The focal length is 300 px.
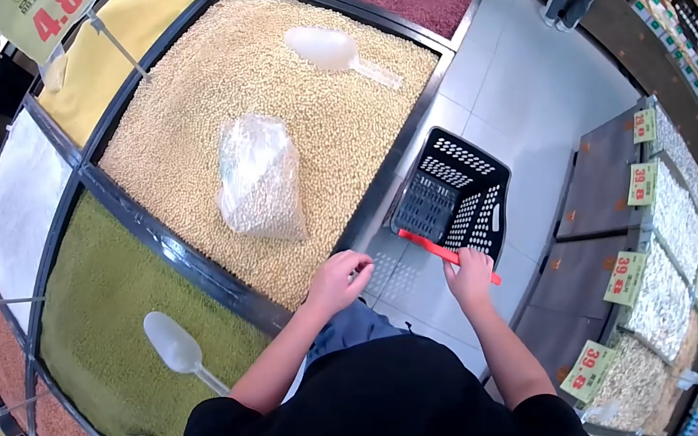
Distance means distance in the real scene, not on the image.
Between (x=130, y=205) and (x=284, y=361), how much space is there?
526mm

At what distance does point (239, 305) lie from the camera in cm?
57.9

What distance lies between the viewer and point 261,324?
587mm

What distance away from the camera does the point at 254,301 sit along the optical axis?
1.909ft

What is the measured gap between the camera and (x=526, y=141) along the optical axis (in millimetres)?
1503

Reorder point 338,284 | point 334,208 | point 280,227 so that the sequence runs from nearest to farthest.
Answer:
point 338,284 < point 280,227 < point 334,208

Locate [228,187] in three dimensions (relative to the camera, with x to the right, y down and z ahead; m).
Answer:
(-0.236, -0.058, 0.548)

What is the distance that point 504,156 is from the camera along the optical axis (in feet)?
4.945

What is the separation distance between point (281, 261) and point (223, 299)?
0.154 meters

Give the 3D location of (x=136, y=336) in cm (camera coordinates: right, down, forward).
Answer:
(-50.6, 29.3, 53.7)

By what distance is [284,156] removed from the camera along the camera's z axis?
0.569 metres

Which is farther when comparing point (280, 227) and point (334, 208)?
point (334, 208)

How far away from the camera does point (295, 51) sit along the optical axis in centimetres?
65.8

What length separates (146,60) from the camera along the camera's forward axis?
0.627m

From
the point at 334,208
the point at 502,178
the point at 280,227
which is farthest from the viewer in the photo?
the point at 502,178

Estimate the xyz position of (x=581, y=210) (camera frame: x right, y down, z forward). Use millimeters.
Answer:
(1215, -30, 1196)

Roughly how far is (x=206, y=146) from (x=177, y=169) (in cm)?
10.5

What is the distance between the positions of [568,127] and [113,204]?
224.9 centimetres

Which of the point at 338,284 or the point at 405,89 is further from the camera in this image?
the point at 405,89

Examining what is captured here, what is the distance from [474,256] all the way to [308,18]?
75.2cm

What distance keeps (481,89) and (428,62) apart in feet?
3.481

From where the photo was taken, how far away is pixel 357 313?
28.55 inches
